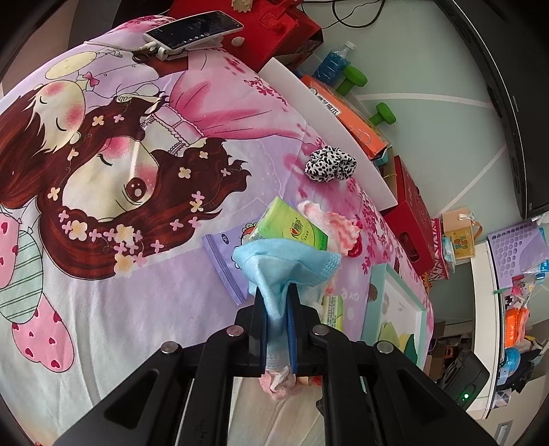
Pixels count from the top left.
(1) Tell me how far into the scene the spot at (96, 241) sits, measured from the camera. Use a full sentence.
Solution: The spot at (96, 241) appears at a camera distance of 117 mm.
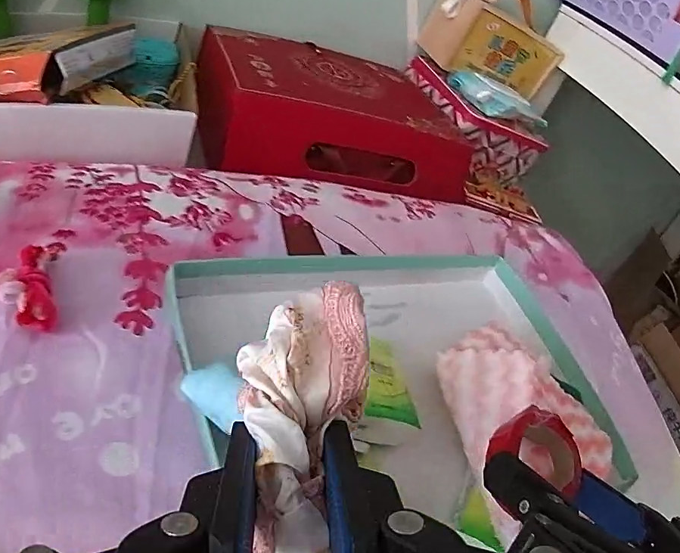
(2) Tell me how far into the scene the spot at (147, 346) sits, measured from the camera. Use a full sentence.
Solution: The spot at (147, 346) appears at a camera distance of 251 mm.
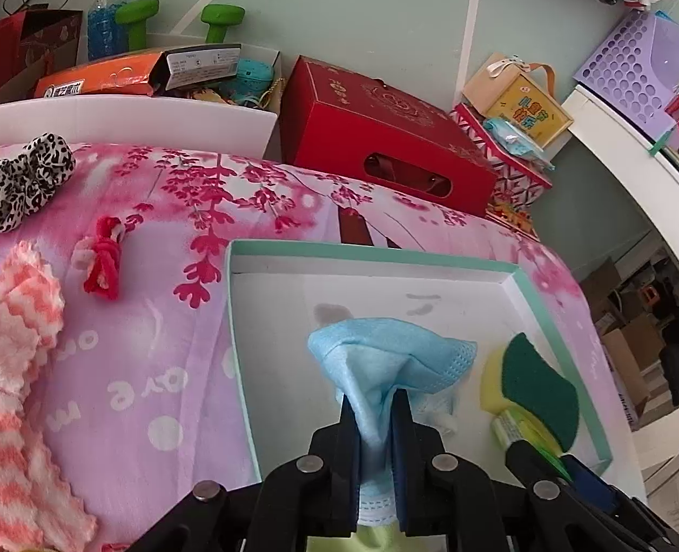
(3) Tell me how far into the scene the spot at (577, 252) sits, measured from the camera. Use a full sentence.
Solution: The spot at (577, 252) appears at a camera distance of 1215 mm.
